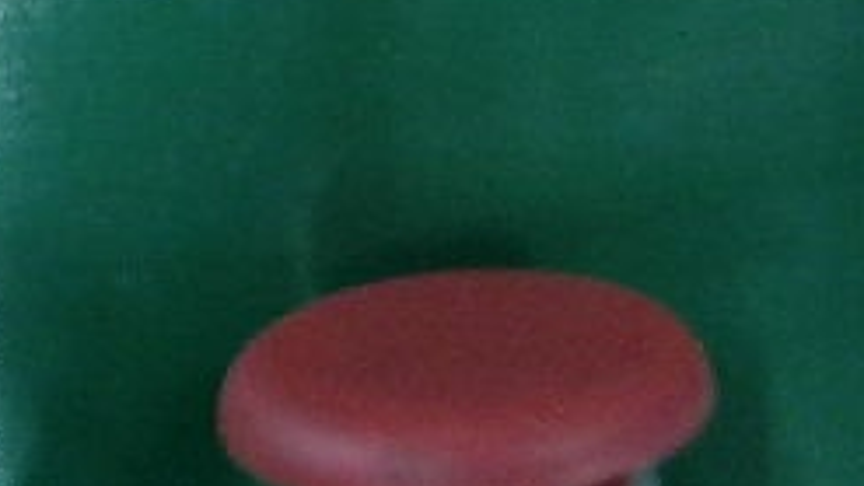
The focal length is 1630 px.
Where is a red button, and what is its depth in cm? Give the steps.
Location: (442, 403)
Opposite edges: (222, 403), (711, 403)
Apparent size = 711 - 222 = 489 px
True size: about 4.1 cm
Distance from the camera = focal length * true size / apparent size = 1630 * 4.1 / 489 = 13.7 cm
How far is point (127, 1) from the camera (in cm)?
15.0
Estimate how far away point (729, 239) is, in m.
0.152
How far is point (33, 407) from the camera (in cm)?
15.7
